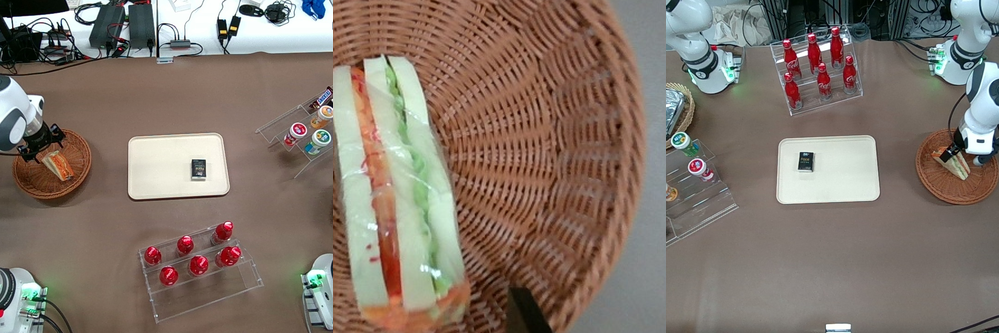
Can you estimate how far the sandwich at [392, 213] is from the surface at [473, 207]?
10.6 centimeters
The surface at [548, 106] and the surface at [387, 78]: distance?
11.0 centimeters
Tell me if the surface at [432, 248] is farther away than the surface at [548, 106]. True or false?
false
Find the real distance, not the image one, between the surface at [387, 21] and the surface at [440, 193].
12.6 centimeters
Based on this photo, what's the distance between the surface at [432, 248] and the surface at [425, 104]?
7.6 centimeters
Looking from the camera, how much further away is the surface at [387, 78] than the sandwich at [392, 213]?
3.8 centimeters
